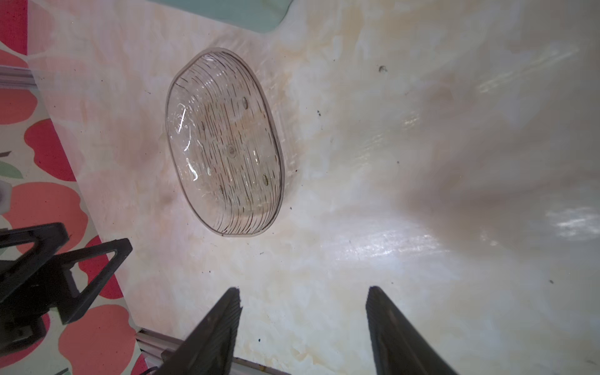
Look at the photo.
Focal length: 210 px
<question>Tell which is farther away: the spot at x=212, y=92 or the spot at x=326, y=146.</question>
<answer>The spot at x=212, y=92.</answer>
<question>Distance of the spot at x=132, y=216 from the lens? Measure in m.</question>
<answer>0.390 m.</answer>
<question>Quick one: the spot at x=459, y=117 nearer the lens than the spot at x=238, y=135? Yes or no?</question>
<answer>Yes.</answer>
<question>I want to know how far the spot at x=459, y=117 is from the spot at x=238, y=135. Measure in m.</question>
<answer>0.161 m.</answer>
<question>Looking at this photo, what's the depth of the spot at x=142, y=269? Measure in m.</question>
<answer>0.430 m.</answer>
